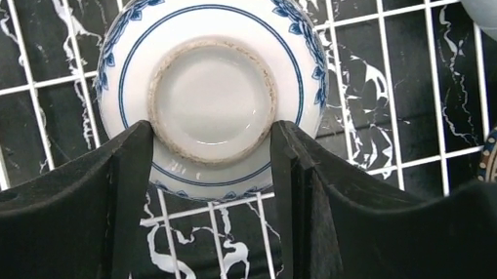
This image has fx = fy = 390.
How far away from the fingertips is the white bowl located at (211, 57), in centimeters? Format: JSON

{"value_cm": 2.8}

